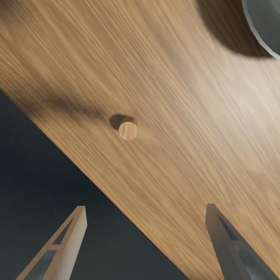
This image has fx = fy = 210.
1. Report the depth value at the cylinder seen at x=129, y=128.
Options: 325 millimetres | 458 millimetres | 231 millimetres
231 millimetres
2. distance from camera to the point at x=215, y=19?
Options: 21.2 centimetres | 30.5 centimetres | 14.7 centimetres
21.2 centimetres
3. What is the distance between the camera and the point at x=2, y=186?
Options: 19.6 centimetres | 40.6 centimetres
40.6 centimetres
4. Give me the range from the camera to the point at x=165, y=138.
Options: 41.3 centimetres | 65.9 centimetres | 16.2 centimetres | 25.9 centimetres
25.9 centimetres
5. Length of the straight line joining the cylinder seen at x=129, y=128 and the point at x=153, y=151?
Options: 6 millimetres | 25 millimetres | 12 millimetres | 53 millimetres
53 millimetres
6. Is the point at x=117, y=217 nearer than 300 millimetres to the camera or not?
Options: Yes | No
No
